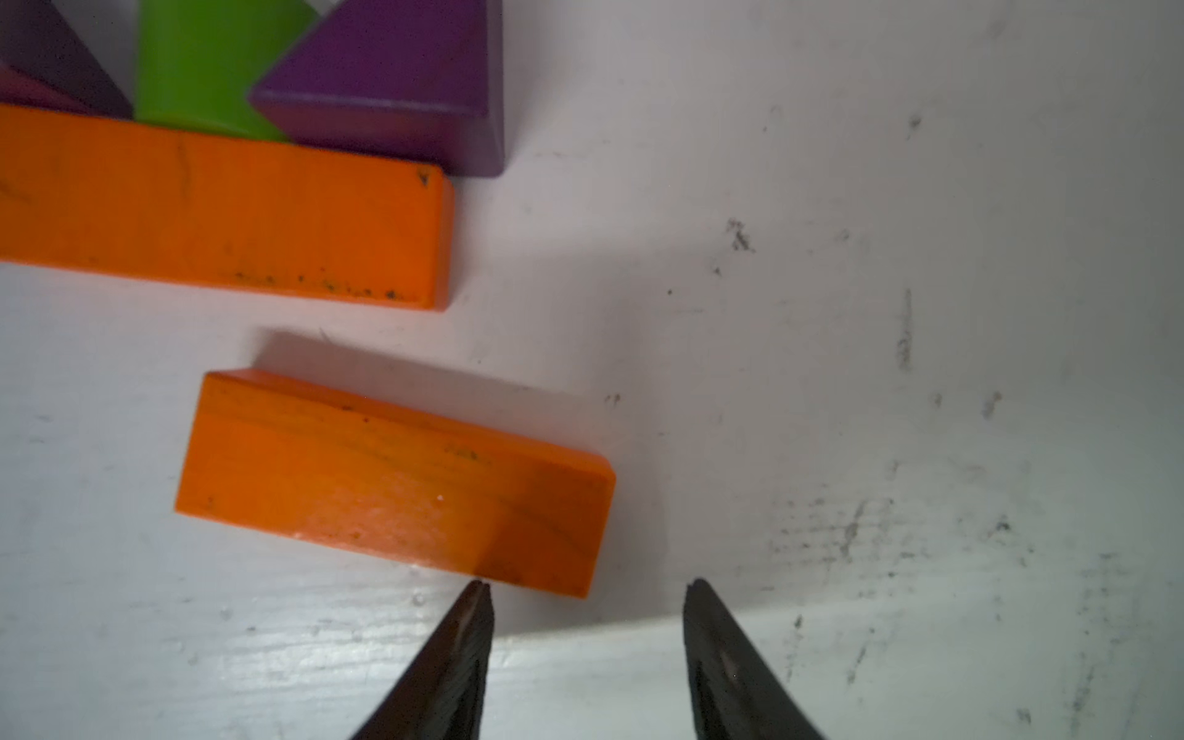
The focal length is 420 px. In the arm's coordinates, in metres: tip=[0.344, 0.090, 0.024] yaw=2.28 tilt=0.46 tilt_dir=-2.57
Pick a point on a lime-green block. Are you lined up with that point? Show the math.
Lime-green block: pixel (205, 63)
Spot straight below the gripper: (587, 571)
Error right in the image ≈ -0.078 m
Error up in the image ≈ 0.107 m
Image right, in the arm's axes = (cos(yaw), sin(yaw)) = (cos(2.28), sin(2.28)) = (-0.651, 0.759)
Image up, in the arm's axes = (-sin(yaw), cos(yaw)) = (-0.759, -0.651)
Move = error right · image right + error up · image up = -0.078 · (-0.651, 0.759) + 0.107 · (-0.759, -0.651) = (-0.030, -0.129) m
Target = tip + move = (0.344, 0.090) + (-0.030, -0.129) = (0.314, -0.039) m
Distance to move = √((-0.030)² + (-0.129)²) = 0.132 m
Lined up (within 0.02 m)? 0.132 ≥ 0.02, so no
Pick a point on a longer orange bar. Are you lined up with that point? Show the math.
Longer orange bar: pixel (217, 205)
Spot straight below the gripper: (587, 571)
Error right in the image ≈ -0.076 m
Error up in the image ≈ 0.081 m
Image right, in the arm's axes = (cos(yaw), sin(yaw)) = (cos(2.28), sin(2.28)) = (-0.651, 0.759)
Image up, in the arm's axes = (-sin(yaw), cos(yaw)) = (-0.759, -0.651)
Move = error right · image right + error up · image up = -0.076 · (-0.651, 0.759) + 0.081 · (-0.759, -0.651) = (-0.012, -0.110) m
Target = tip + move = (0.344, 0.090) + (-0.012, -0.110) = (0.332, -0.020) m
Distance to move = √((-0.012)² + (-0.110)²) = 0.111 m
Lined up (within 0.02 m)? 0.111 ≥ 0.02, so no
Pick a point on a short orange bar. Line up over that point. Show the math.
Short orange bar: pixel (390, 476)
Spot straight below the gripper: (587, 571)
Error right in the image ≈ -0.043 m
Error up in the image ≈ 0.029 m
Image right, in the arm's axes = (cos(yaw), sin(yaw)) = (cos(2.28), sin(2.28)) = (-0.651, 0.759)
Image up, in the arm's axes = (-sin(yaw), cos(yaw)) = (-0.759, -0.651)
Move = error right · image right + error up · image up = -0.043 · (-0.651, 0.759) + 0.029 · (-0.759, -0.651) = (0.006, -0.052) m
Target = tip + move = (0.344, 0.090) + (0.006, -0.052) = (0.350, 0.038) m
Distance to move = √(0.006² + (-0.052)²) = 0.052 m
Lined up before the move (within 0.02 m)? 0.052 ≥ 0.02, so no
